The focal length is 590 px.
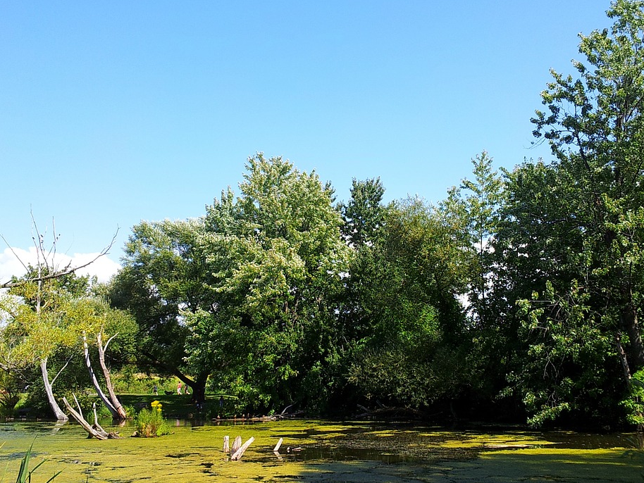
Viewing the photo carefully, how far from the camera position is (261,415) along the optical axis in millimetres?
25384

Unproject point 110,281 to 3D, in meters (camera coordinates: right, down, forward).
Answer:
(-12.60, 2.38, 35.39)

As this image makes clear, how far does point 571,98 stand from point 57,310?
1858cm

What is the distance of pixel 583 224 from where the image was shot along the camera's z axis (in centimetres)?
1668

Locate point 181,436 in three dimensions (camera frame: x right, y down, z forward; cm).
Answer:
(-412, 570, 1744)

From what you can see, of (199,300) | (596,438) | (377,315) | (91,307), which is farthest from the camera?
(199,300)

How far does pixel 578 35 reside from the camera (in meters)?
16.9

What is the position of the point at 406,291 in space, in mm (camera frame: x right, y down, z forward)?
(3509, 2073, 24660)

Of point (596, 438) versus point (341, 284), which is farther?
point (341, 284)

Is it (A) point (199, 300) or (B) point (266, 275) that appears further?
(A) point (199, 300)

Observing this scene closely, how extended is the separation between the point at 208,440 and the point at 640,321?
12.2 metres

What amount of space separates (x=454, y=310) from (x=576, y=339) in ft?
25.7

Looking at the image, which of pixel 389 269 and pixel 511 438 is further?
pixel 389 269

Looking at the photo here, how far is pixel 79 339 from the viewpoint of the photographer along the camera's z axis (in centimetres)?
2212

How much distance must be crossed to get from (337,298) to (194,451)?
517 inches

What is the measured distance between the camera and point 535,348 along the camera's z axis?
15431mm

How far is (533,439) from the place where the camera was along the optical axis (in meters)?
15.0

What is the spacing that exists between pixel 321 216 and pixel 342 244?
1591mm

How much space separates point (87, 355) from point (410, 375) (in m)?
11.0

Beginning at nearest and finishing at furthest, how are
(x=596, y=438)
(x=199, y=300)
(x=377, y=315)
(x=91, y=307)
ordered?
1. (x=596, y=438)
2. (x=91, y=307)
3. (x=377, y=315)
4. (x=199, y=300)

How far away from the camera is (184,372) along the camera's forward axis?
31596mm

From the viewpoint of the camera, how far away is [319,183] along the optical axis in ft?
88.1

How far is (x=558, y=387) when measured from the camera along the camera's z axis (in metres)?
16.1
